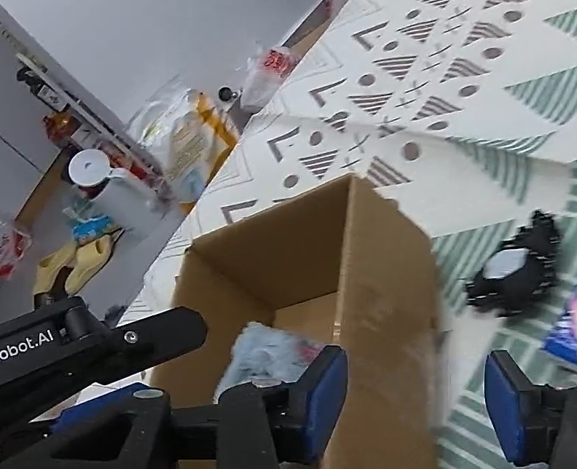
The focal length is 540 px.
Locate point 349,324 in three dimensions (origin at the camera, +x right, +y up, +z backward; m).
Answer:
(0.027, -0.041, -0.243)

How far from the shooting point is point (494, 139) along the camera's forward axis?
14.32 inches

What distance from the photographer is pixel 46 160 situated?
2.419 meters

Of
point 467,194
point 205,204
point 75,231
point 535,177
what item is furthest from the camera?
point 75,231

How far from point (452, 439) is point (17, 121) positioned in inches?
98.84

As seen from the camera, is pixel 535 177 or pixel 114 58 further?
pixel 114 58

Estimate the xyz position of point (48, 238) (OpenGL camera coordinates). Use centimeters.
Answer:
(-103.3, -1.8, -216.2)

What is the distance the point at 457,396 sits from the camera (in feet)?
0.930

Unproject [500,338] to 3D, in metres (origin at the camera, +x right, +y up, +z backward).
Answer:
(0.116, -0.059, -0.283)

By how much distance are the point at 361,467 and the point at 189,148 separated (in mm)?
1179

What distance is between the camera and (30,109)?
2301 millimetres

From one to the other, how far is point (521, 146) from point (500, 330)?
12.6cm

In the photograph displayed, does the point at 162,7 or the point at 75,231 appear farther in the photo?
the point at 75,231

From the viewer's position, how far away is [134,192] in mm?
1514

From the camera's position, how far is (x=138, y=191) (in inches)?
59.67

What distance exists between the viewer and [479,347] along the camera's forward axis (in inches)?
11.45

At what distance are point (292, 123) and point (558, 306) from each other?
13.42 inches

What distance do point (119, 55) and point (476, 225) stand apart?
4.064 ft

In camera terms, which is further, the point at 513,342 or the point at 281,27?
the point at 281,27

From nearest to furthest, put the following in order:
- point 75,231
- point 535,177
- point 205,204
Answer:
1. point 535,177
2. point 205,204
3. point 75,231

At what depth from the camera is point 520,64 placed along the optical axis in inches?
15.53

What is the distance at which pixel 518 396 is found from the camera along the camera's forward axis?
9.0cm

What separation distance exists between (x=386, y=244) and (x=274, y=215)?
0.265ft
